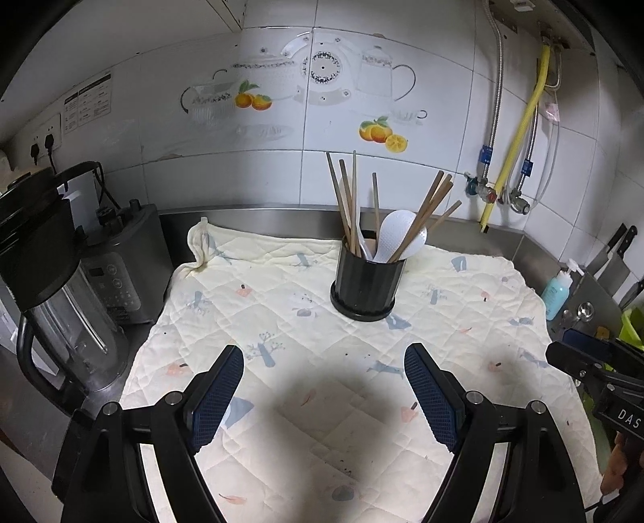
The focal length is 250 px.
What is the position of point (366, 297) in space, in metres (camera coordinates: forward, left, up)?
(0.368, -0.066, -0.027)

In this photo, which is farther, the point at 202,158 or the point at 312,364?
the point at 202,158

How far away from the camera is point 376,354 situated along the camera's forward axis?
1.115 feet

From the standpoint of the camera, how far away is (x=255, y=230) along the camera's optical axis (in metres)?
0.464

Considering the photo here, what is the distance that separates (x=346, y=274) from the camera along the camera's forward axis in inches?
14.34

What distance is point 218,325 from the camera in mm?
353

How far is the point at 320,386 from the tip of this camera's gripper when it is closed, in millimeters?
191

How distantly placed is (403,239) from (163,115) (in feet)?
1.567

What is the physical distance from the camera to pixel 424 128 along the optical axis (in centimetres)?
39.1

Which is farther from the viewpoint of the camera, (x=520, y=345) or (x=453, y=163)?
(x=453, y=163)

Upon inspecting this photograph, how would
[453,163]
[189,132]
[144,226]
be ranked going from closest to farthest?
[144,226]
[189,132]
[453,163]

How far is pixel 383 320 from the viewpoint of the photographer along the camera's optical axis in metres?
0.395

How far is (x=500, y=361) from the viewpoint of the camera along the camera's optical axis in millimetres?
326

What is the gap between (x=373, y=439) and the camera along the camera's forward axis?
9.32 inches

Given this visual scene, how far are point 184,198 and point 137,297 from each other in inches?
9.01

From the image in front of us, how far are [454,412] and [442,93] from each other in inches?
20.90

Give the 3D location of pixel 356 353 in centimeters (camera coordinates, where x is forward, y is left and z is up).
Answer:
(33.9, -4.8, -10.5)

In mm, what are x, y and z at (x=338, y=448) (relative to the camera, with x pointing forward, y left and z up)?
(228, -18, -187)

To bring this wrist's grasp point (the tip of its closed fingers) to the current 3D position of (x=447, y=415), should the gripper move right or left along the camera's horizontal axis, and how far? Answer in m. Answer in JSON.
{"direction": "right", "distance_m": 0.043}

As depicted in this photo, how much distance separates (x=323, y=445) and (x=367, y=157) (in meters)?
0.466

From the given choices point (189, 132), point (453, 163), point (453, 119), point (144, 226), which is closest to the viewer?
point (144, 226)

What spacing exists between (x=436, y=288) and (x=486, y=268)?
191 mm

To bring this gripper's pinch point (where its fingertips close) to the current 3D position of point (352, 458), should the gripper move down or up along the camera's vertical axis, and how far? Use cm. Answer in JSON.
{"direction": "down", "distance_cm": 16.1}

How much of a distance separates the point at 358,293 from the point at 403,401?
0.559 feet

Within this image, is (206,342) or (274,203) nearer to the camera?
(206,342)

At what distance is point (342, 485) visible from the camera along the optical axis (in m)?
0.191

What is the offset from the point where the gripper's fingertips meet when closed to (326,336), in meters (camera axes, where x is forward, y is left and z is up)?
(0.229, -0.006, -0.049)
